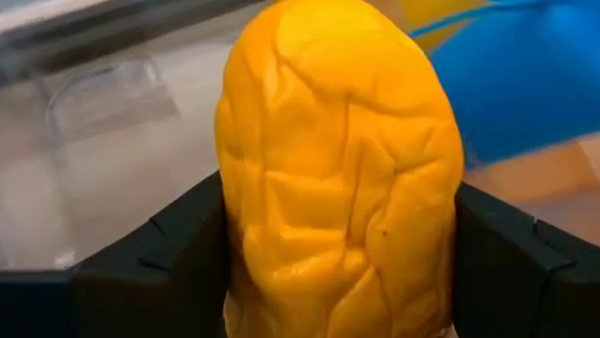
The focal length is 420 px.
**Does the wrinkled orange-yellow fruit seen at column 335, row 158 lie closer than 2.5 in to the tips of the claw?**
yes

